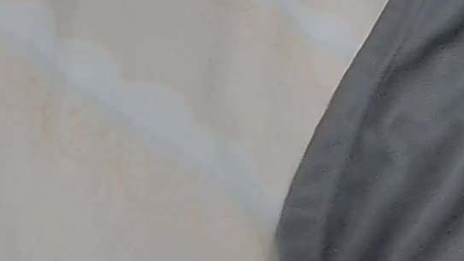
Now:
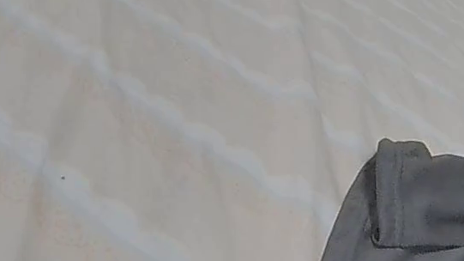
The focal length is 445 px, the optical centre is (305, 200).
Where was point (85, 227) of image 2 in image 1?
out of view
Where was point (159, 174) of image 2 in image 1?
out of view
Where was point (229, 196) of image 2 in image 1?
out of view
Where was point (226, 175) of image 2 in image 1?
out of view
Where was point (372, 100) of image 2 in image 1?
out of view
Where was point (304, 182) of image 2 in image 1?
out of view
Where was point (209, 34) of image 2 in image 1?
out of view
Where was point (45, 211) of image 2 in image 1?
out of view
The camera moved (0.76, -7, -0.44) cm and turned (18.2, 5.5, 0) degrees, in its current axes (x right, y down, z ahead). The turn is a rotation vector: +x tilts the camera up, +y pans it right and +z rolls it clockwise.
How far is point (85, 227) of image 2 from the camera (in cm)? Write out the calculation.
Match in image 1: out of view, so can't triangulate
Depth ≈ 18.1 cm
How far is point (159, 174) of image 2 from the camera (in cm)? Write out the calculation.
Match in image 1: out of view, so can't triangulate
Depth ≈ 21.6 cm
